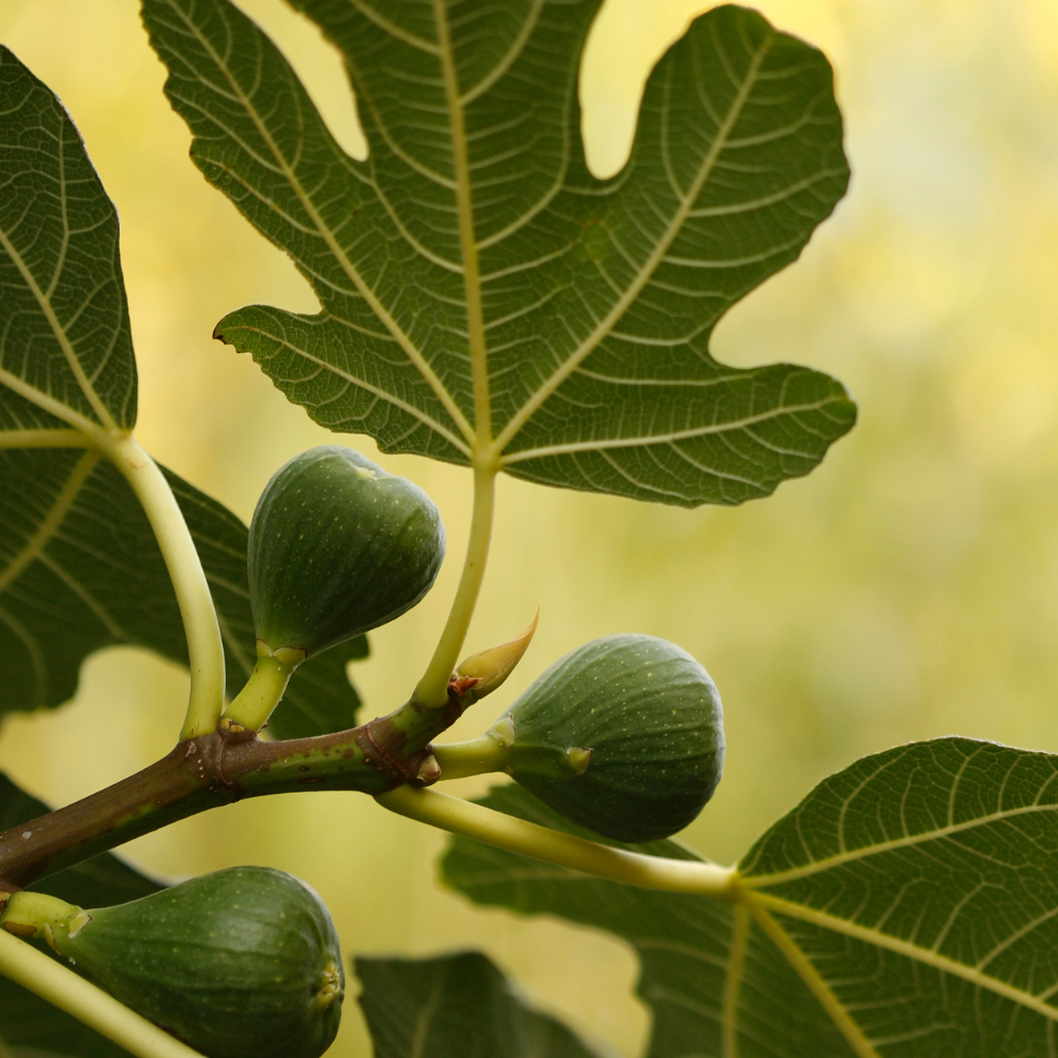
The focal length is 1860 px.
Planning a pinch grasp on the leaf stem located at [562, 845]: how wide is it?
0.2 inches

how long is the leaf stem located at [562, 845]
2.6 inches

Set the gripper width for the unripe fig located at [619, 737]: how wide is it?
1.4 inches

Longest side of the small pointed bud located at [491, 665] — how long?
0.7 inches

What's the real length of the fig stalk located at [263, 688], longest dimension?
0.7 inches

